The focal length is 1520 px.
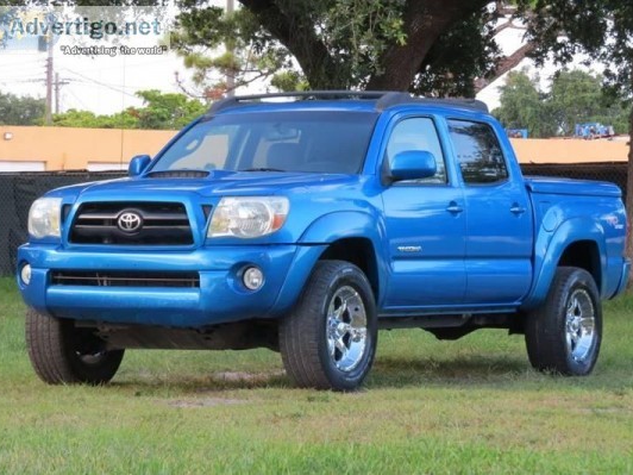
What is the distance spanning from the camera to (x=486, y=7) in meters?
25.2

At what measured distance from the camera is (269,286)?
8.67 meters

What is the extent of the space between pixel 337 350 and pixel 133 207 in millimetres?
1501

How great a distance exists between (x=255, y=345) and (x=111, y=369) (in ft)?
4.33

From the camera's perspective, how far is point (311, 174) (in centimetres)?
952

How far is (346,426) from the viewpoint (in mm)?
7292

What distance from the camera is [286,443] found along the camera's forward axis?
6.59 m

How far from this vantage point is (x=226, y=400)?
8683mm

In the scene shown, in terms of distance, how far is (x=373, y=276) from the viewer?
9.59 metres

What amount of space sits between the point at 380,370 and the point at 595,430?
408cm

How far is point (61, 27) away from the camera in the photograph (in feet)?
74.1

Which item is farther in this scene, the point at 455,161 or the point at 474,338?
the point at 474,338

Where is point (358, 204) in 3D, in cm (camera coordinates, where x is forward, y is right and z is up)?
(928, 26, 20)

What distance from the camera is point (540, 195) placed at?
10952mm

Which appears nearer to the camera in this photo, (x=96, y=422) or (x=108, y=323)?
(x=96, y=422)

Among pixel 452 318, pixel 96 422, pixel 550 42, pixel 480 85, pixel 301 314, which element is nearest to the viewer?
pixel 96 422

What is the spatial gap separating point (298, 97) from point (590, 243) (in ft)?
8.35

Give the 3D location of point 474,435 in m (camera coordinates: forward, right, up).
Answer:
(7.09, 0.74, -0.92)

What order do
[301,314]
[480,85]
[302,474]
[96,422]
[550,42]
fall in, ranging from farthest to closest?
[480,85] > [550,42] > [301,314] > [96,422] > [302,474]

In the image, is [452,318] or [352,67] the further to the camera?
[352,67]

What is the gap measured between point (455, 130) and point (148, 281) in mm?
2855

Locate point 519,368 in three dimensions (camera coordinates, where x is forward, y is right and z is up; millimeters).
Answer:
(11671, 1561, -1007)

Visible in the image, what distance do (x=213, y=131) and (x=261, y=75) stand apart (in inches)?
871
